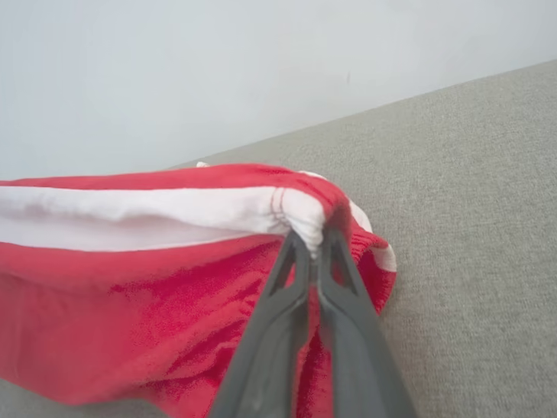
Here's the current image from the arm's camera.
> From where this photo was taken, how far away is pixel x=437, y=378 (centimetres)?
14.9 centimetres
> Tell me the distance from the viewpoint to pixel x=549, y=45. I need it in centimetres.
47.1 centimetres
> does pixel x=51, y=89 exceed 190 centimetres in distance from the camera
No
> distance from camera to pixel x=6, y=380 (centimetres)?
27.9 centimetres
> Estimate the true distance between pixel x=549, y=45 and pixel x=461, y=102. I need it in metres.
0.267 metres
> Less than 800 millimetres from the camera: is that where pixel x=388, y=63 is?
Yes
